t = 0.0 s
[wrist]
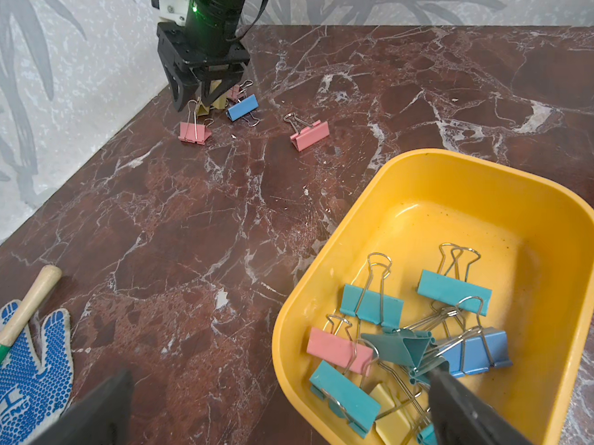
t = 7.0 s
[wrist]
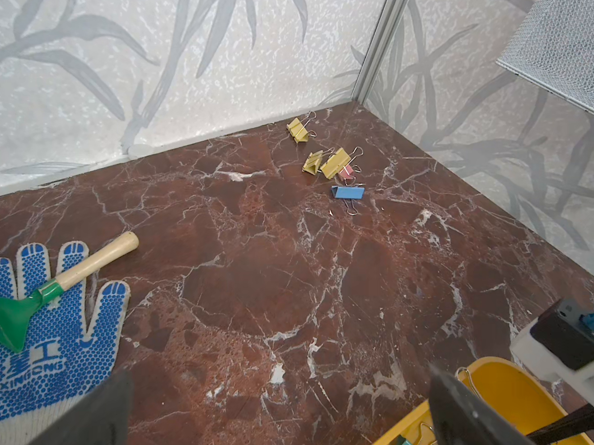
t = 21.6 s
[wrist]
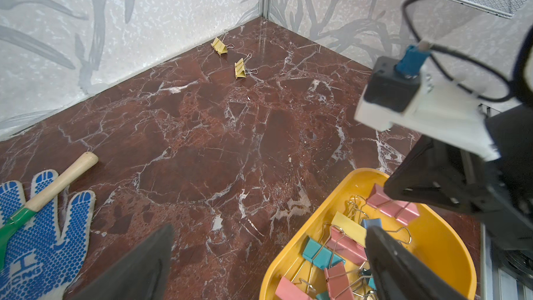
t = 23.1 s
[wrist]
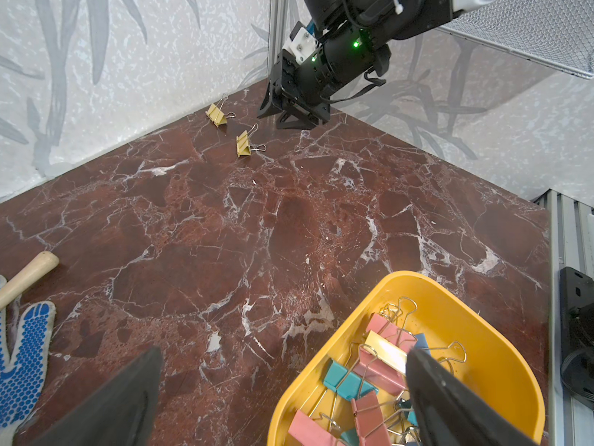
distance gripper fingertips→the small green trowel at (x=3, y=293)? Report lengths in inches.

13.9 in

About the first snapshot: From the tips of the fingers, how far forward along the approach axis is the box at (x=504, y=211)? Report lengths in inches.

7.4 in

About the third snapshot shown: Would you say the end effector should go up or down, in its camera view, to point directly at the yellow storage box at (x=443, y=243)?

down

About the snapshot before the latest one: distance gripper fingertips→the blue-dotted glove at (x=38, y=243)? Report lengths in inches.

13.2 in

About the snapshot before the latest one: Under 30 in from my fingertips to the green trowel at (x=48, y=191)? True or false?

true

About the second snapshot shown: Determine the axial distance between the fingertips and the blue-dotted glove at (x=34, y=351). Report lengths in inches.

5.4 in

